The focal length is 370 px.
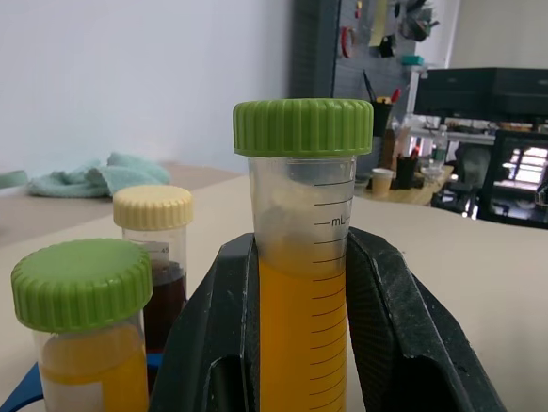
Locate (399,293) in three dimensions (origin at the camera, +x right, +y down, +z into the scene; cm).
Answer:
(2.3, 1.6, 6.7)

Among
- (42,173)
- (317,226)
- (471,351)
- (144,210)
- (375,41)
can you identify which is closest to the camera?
(471,351)

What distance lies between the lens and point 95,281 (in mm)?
91

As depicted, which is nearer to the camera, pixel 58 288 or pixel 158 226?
pixel 58 288

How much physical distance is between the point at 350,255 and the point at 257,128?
1.45 inches

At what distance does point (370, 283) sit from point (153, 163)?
1.980 ft

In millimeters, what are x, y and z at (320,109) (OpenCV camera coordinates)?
(9, -20, 77)

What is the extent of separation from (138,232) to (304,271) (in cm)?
9.1

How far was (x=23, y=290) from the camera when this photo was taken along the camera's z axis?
9.0 cm

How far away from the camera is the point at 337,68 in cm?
106.6

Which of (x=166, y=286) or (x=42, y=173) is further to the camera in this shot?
(x=42, y=173)

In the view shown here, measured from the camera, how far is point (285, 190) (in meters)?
0.086

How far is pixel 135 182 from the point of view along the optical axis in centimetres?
56.9

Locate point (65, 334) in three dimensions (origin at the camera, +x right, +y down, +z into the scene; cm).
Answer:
(-5.5, 3.4, 9.4)

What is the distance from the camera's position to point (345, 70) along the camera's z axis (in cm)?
111.0

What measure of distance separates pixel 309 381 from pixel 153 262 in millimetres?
92

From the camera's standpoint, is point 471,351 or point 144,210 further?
point 144,210

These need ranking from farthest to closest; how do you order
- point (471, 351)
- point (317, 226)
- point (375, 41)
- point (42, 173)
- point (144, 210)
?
point (375, 41)
point (42, 173)
point (144, 210)
point (317, 226)
point (471, 351)

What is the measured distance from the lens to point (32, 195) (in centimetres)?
56.6

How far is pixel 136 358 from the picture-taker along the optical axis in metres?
0.110

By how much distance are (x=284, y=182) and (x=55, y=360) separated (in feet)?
0.264

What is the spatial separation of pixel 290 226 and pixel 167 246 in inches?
3.54

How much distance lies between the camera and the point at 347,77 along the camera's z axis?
1140 mm
